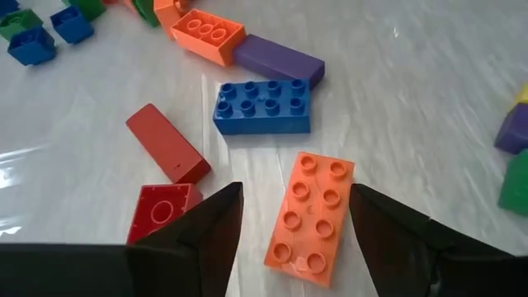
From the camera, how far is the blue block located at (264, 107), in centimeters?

17.0

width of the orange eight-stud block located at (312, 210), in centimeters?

3.0

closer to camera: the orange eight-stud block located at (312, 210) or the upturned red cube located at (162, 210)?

orange eight-stud block

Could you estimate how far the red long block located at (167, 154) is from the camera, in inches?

6.9

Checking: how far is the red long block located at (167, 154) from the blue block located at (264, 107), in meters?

0.070

